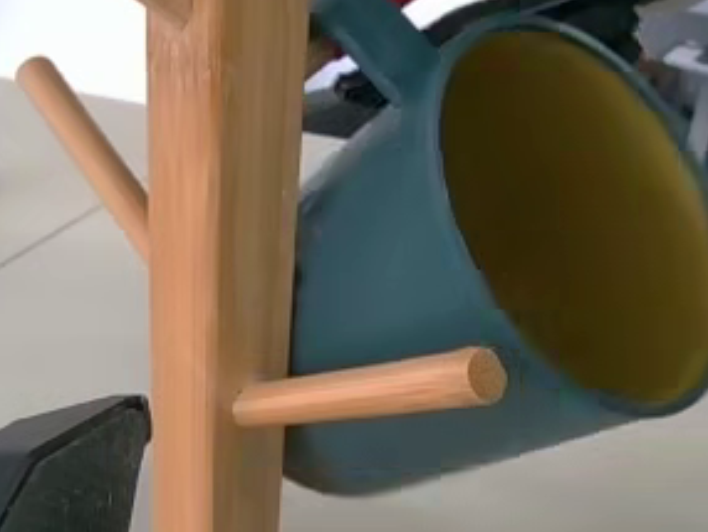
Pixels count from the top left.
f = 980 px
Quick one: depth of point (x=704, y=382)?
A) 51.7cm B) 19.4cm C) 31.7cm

B)

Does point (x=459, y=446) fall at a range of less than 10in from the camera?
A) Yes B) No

A)

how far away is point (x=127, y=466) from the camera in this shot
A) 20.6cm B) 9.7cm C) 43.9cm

B)

